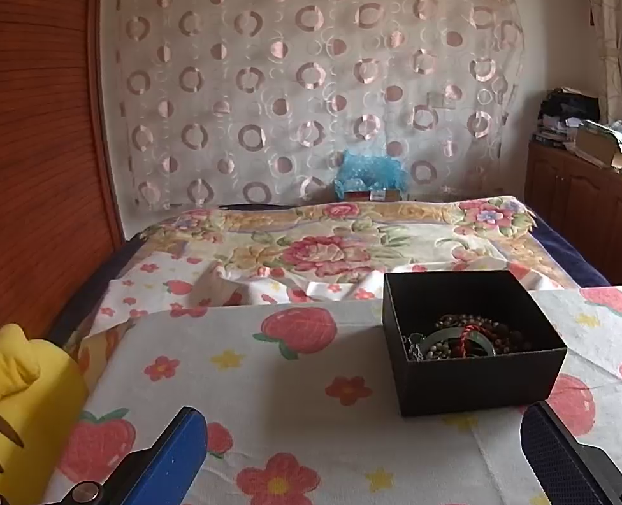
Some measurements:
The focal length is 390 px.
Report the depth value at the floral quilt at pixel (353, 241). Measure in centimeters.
127.1 centimeters, roughly.
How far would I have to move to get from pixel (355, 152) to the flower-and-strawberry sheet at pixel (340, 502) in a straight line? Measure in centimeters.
Roughly 206.5 centimeters in a straight line.
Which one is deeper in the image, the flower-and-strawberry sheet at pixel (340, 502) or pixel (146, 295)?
Looks like pixel (146, 295).
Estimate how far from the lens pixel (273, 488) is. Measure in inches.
8.8 inches or so.
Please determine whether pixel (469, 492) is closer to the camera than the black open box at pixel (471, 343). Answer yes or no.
Yes
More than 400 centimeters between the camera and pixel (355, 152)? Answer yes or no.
No
